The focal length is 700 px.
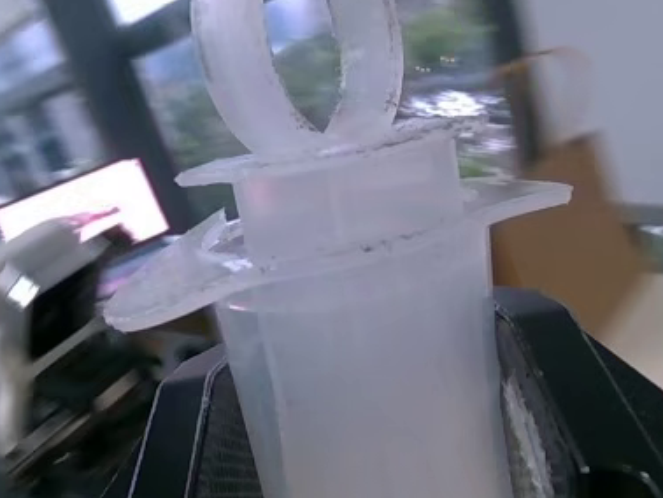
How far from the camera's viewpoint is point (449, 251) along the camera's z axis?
0.08 m

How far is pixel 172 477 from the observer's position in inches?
2.59

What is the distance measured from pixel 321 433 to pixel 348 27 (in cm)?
4.6

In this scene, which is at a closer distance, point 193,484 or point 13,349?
point 193,484

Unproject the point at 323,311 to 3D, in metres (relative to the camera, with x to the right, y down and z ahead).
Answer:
(-0.001, 0.007, 0.075)

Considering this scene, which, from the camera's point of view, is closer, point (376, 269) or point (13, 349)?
point (376, 269)

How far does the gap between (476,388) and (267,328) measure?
0.03 meters

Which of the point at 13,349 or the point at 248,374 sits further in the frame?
the point at 13,349

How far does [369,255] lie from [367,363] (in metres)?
0.01

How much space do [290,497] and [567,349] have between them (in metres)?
0.04

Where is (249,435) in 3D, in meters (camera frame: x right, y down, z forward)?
(-0.010, 0.023, 0.083)

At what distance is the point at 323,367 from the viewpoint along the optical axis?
0.08m

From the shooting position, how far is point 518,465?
0.08 m

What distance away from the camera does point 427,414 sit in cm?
8.0

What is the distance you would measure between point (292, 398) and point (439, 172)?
0.03 meters

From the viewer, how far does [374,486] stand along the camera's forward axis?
0.266 ft

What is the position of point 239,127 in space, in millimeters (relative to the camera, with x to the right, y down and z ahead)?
(-10, -13, 78)

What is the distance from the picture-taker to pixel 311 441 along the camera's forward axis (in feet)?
0.26

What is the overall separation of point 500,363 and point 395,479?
0.064 feet

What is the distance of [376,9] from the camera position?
78 millimetres

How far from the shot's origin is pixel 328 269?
7.4 centimetres
